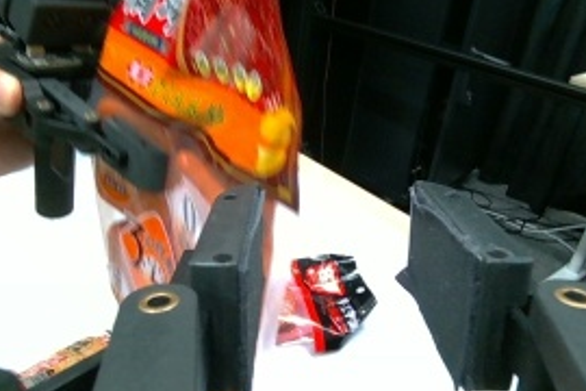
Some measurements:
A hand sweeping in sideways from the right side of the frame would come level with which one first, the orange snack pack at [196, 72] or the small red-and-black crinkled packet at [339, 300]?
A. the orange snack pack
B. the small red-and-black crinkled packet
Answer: B
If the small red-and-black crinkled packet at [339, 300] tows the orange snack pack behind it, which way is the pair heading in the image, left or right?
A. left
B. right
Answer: B
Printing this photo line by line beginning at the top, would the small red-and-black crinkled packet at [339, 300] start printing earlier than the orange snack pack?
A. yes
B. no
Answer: B
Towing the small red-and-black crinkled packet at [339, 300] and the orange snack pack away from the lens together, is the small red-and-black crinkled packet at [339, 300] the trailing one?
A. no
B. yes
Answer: A
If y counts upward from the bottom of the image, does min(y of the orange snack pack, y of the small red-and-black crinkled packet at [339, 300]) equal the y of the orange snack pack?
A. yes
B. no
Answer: B
